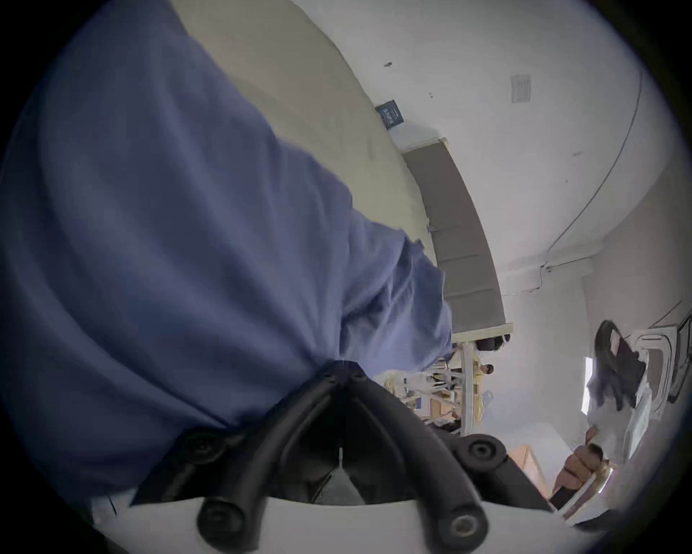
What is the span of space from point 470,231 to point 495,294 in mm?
320

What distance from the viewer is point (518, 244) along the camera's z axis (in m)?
2.752

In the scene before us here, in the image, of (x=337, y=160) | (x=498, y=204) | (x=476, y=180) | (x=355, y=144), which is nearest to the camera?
(x=337, y=160)

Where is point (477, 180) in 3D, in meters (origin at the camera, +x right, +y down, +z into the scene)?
(1.169, -0.870, 1.450)

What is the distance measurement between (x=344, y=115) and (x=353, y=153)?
81 millimetres

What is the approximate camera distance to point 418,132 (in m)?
1.046

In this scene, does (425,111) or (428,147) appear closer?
(425,111)

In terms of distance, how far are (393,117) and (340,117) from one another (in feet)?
3.455

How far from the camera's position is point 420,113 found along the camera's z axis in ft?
2.997

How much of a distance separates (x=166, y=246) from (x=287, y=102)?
0.505 feet

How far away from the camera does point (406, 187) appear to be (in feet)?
2.253

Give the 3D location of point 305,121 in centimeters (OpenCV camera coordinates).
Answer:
(-3.8, -14.6, 15.2)

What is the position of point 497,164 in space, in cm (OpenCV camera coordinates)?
(126.0, -95.0, 122.8)

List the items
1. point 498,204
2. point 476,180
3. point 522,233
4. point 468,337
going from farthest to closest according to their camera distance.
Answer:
point 522,233
point 498,204
point 476,180
point 468,337

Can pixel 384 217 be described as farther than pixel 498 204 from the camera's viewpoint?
No

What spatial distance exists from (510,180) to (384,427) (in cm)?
224.5

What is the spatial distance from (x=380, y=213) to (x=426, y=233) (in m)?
0.606

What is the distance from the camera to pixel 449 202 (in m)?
0.923

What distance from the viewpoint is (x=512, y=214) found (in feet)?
6.268

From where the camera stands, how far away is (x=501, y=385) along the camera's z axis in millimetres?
3310

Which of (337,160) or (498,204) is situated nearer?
(337,160)

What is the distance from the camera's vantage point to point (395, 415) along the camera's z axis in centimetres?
6.3

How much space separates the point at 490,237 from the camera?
8.071 feet
